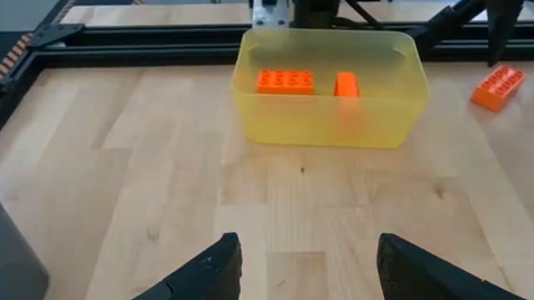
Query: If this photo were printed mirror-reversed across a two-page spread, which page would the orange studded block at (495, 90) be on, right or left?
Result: left
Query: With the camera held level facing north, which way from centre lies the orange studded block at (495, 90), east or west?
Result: east
